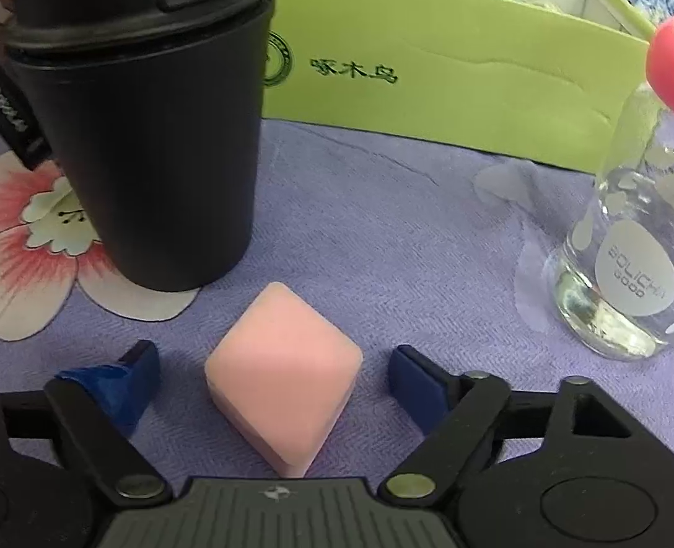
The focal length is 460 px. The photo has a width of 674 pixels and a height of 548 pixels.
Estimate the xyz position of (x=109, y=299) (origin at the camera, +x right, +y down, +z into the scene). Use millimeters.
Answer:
(-86, 11, 161)

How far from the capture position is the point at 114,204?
0.133 meters

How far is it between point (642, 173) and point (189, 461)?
16.9 centimetres

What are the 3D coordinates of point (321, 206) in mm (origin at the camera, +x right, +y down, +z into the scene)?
(-7, -31, 207)

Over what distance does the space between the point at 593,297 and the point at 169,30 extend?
0.550 feet

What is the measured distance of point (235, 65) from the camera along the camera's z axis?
108 mm

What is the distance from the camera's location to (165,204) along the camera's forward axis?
0.437 feet

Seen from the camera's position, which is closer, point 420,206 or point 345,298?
point 345,298

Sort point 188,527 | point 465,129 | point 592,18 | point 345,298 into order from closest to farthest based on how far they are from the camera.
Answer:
point 188,527 < point 345,298 < point 465,129 < point 592,18

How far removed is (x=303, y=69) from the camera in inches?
8.77

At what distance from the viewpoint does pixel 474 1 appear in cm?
17.7

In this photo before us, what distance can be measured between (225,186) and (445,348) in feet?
0.314

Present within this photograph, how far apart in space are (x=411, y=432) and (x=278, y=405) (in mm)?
53

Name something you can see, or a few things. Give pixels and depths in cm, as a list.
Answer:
- green box (464, 95): 22.0 cm
- black lidded cup (153, 113): 10.5 cm
- pink foam block (284, 385): 11.4 cm

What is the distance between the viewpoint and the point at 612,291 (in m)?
0.150

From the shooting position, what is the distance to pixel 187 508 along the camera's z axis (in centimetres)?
5.3

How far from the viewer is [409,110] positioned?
0.767 feet

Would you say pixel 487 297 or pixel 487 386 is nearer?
pixel 487 386
